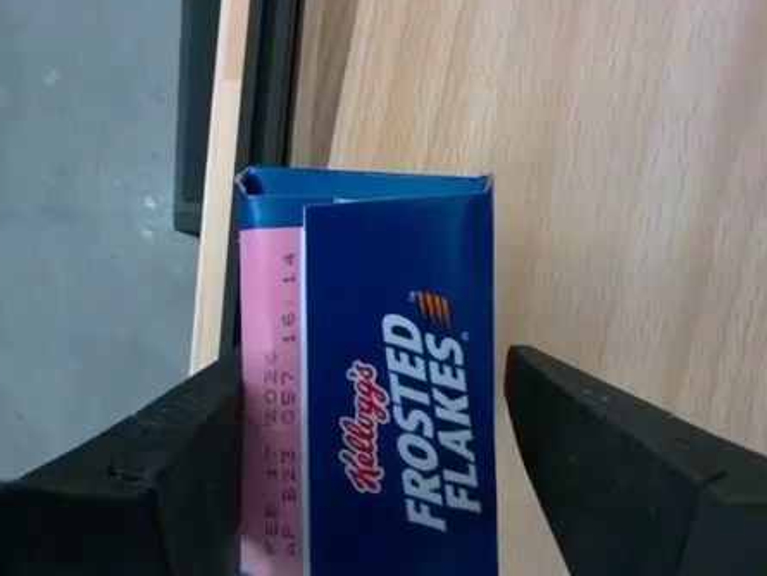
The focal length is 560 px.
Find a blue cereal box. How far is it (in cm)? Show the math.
Position in the image: (362, 242)
Edges: (244, 373), (492, 369)
Apparent span = √((492 − 244)² + (373 − 369)²) = 248 px
Physical span ≈ 3.9 cm
Depth = focal length × physical span ÷ apparent span = 560 × 3.9 ÷ 248 = 8.8 cm
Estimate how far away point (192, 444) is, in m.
0.068
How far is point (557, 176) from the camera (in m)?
0.194
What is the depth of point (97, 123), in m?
1.213
